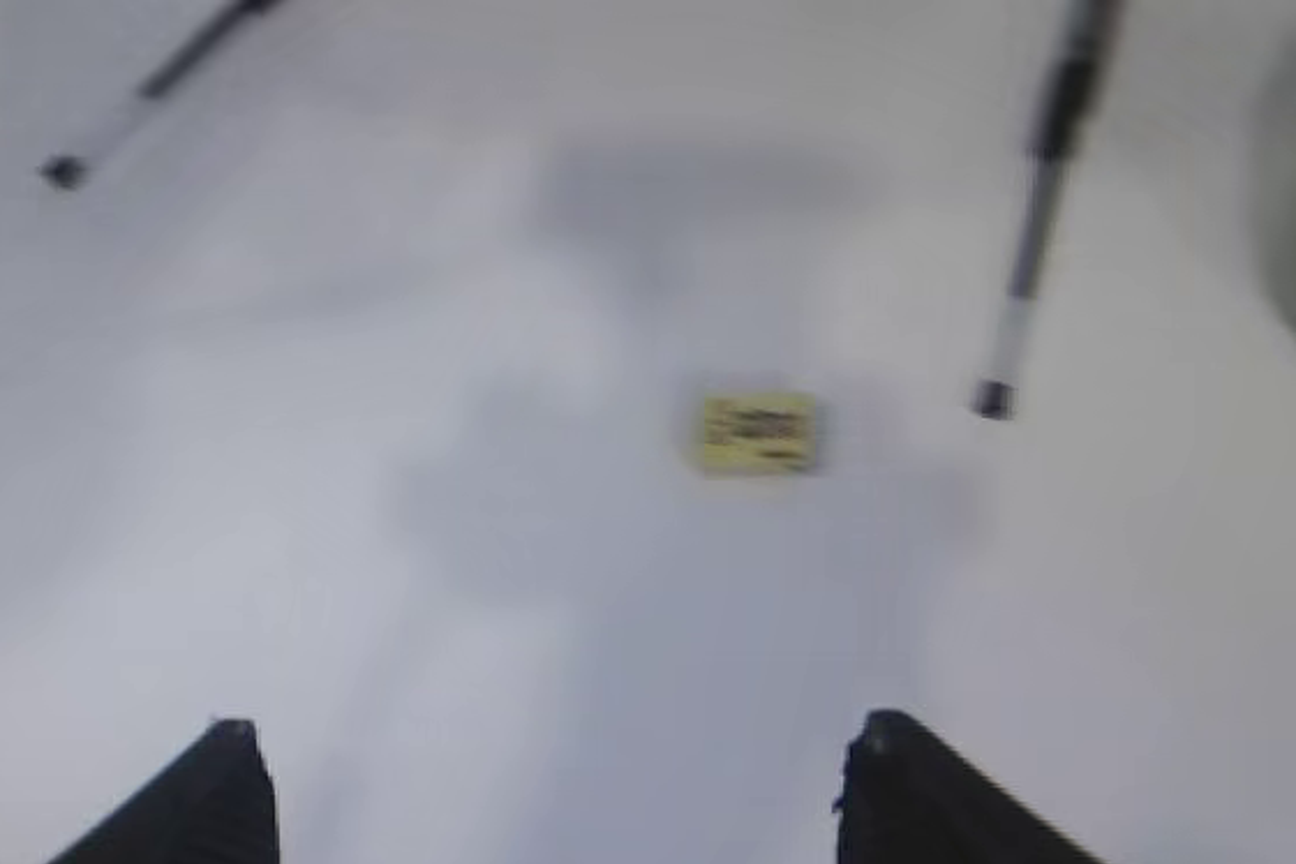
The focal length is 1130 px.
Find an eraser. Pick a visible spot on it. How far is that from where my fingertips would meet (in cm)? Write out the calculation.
Where the fingertips would meet: pixel (550, 750), depth ≈ 12.1 cm
Eraser: pixel (758, 433), depth ≈ 32.0 cm
Ahead = object depth - fingertip depth = 32.0 - 12.1 = 19.9 cm
Right of the fingertips ≈ 5.7 cm
Down from the fingertips ≈ -4.8 cm
Total distance = √(ahead² + right² + down²) = √(19.9² + 5.7² + (-4.8)²) = 21.2 cm
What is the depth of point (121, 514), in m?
0.343
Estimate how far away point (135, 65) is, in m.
0.379
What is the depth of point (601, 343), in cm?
34.2
